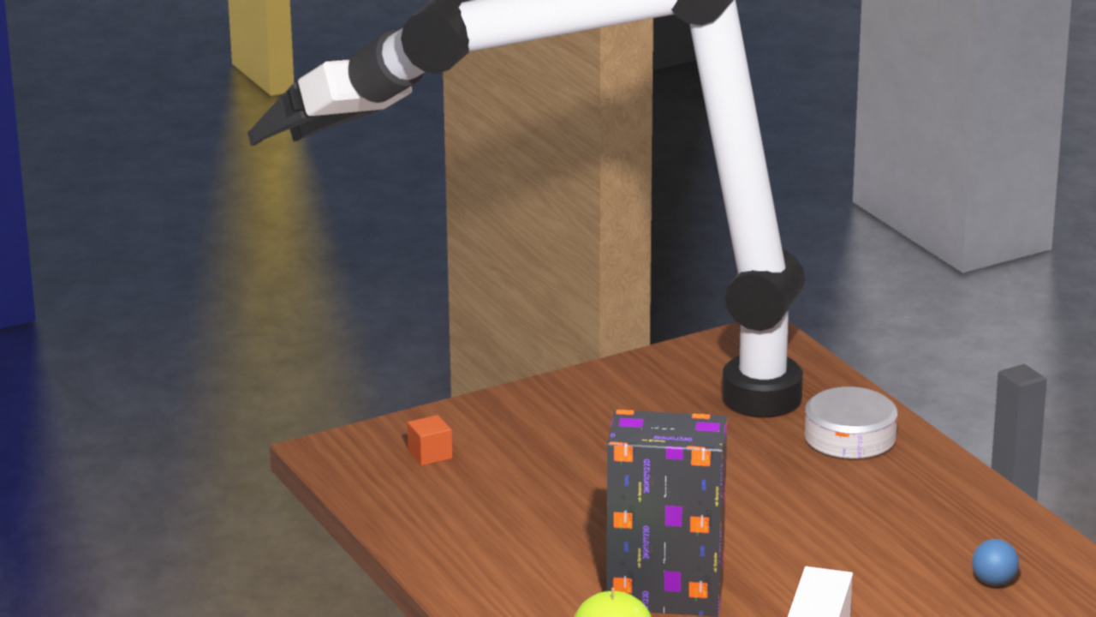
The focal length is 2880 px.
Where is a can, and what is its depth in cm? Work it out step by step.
Position in the image: (850, 423)
Endpoints: (805, 423), (896, 423)
Apparent size = 896 - 805 = 91 px
Physical size: about 8.4 cm
Distance from the camera = focal length * physical size / apparent size = 2880 * 8.4 / 91 = 265.8 cm
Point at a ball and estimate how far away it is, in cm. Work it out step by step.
Position in the image: (995, 562)
Endpoints: (972, 562), (1018, 562)
Apparent size = 1018 - 972 = 46 px
Physical size: about 3.9 cm
Distance from the camera = focal length * physical size / apparent size = 2880 * 3.9 / 46 = 244.2 cm
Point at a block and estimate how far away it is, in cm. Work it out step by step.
Position in the image: (430, 440)
Endpoints: (424, 418), (434, 461)
Apparent size = sqrt((434 - 424)^2 + (461 - 418)^2) = 44 px
Physical size: about 4.0 cm
Distance from the camera = focal length * physical size / apparent size = 2880 * 4.0 / 44 = 261.8 cm
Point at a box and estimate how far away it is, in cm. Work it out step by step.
Position in the image: (667, 510)
Endpoints: (607, 511), (724, 514)
Apparent size = sqrt((724 - 607)^2 + (514 - 511)^2) = 117 px
Physical size: about 9.7 cm
Distance from the camera = focal length * physical size / apparent size = 2880 * 9.7 / 117 = 238.8 cm
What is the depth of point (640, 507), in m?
2.377
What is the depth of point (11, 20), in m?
5.865
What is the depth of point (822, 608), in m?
2.337
